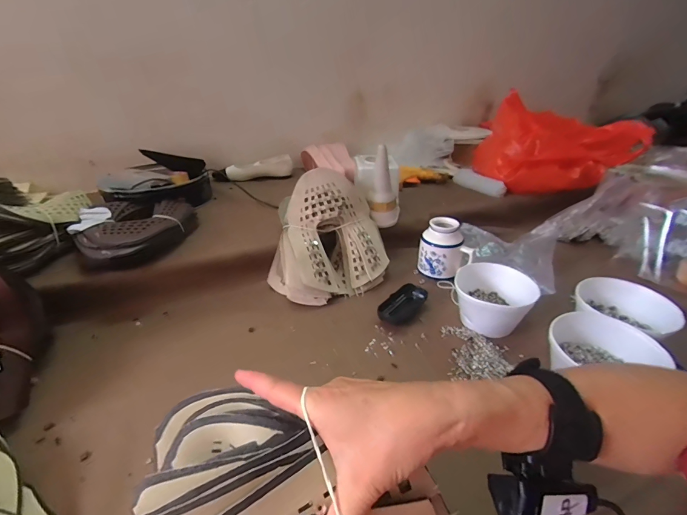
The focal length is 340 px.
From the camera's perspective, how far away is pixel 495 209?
0.939 m

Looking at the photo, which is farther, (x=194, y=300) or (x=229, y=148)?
(x=229, y=148)

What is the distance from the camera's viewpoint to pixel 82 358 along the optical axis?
1.785 ft

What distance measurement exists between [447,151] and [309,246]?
2.490 ft

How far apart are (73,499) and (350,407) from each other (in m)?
0.365

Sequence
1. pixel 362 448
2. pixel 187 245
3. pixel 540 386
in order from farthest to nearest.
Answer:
pixel 187 245 > pixel 540 386 > pixel 362 448

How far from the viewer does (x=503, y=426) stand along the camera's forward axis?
8.64 inches

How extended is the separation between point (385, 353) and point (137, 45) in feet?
3.232

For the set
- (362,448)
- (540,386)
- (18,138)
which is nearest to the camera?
(362,448)

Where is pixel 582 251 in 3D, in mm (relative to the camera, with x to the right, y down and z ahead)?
(590, -16, 840)

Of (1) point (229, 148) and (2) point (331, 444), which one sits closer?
(2) point (331, 444)

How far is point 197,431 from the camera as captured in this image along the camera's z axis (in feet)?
0.899

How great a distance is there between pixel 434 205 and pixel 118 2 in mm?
947

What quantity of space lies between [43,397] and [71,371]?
4.9 cm

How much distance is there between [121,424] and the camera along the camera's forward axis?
0.447m

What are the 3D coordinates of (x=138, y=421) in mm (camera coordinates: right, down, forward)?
(-272, 217, 452)

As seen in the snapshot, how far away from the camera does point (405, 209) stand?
3.279 feet

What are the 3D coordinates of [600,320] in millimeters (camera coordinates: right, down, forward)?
(366, 90, 486)

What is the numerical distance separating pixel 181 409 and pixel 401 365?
0.322 m

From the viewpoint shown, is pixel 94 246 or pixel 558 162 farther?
pixel 558 162

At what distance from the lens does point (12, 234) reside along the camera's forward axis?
58.4 cm

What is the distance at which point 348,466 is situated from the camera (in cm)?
21.2

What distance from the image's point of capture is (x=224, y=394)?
0.293m
